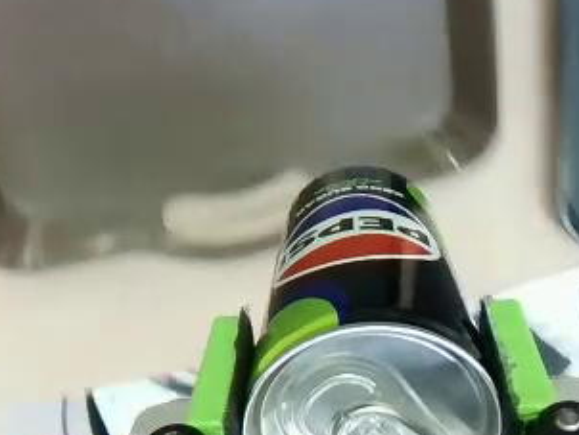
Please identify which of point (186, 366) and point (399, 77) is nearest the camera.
Point (399, 77)
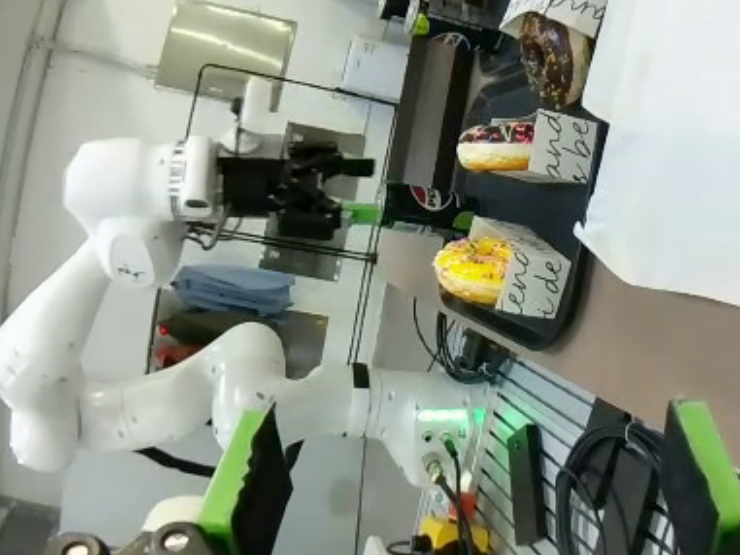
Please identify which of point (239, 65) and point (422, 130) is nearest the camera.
Point (422, 130)
